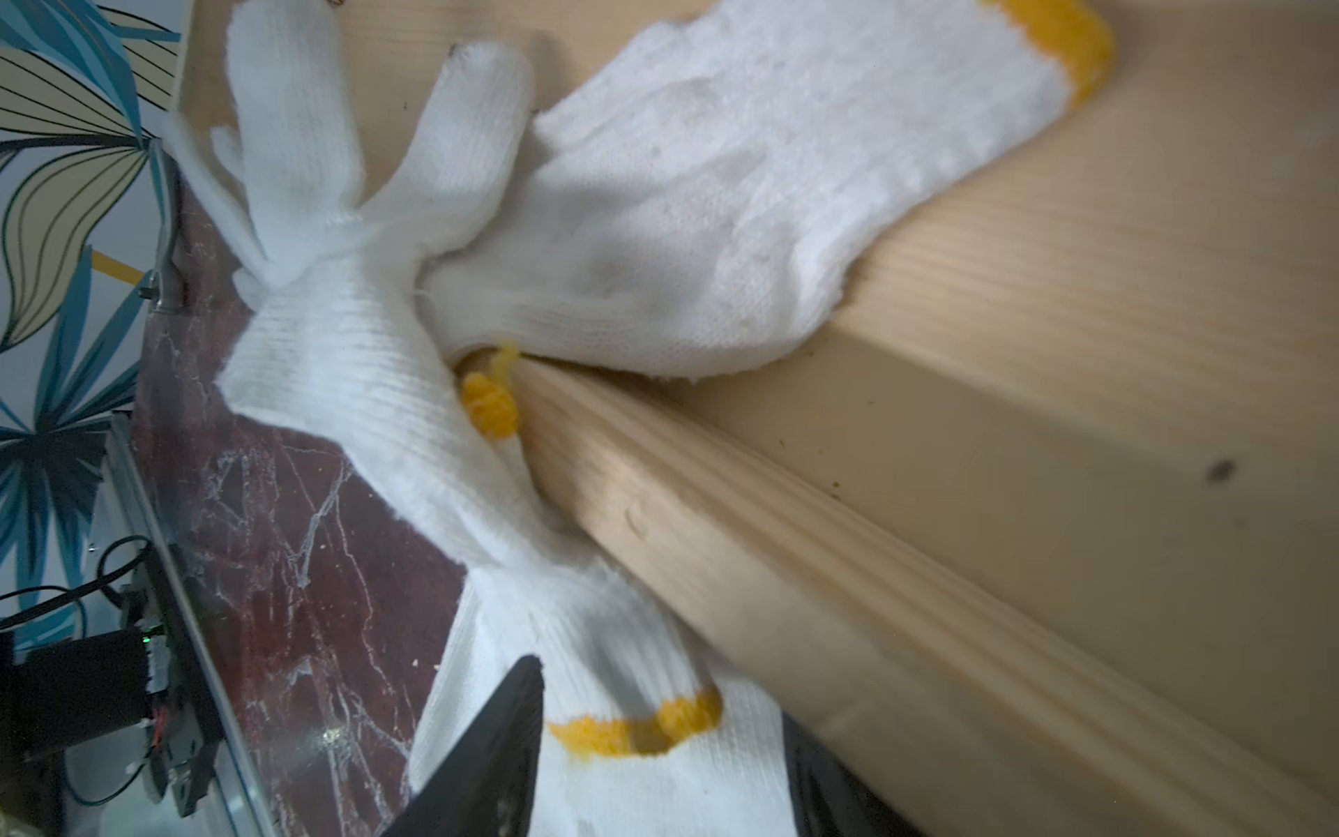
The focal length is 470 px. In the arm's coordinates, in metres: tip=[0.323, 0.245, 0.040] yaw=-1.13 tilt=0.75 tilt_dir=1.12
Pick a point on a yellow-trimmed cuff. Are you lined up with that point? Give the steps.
Yellow-trimmed cuff: at (637, 731)
Where the gripper would land if it went straight down: (661, 680)
Gap right in the picture ~ -0.005 m
Gap up in the picture ~ -0.010 m
Picture right, in the arm's axes = (cos(yaw), sin(yaw)) = (cos(-1.13), sin(-1.13)) = (0.427, -0.904)
Picture up, in the arm's axes = (-sin(yaw), cos(yaw)) = (0.904, 0.427)
Move = gap right * picture right + gap up * picture up = -0.005 * (0.427, -0.904) + (-0.010) * (0.904, 0.427) = (-0.011, 0.000) m
Goal = tip + move = (0.323, 0.245) + (-0.011, 0.000) = (0.312, 0.245) m
Length of the move = sqrt((-0.011)**2 + 0.000**2) = 0.011 m
Lined up (within 0.02 m)? 0.011 < 0.02, so yes
